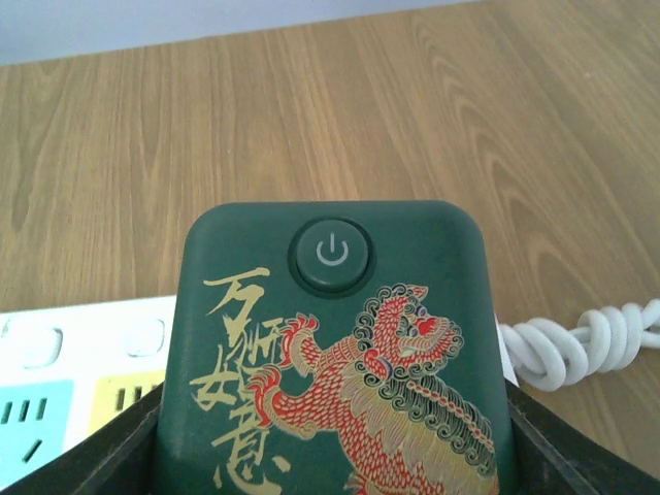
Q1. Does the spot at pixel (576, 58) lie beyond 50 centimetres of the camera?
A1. no

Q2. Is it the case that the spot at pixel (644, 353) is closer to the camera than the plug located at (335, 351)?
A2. no

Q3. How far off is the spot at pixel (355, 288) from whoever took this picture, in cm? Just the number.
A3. 6.9

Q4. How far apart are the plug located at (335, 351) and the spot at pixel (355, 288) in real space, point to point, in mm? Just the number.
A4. 11

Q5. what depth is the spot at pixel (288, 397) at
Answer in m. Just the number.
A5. 0.062

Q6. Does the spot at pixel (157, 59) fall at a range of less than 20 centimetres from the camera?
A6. no

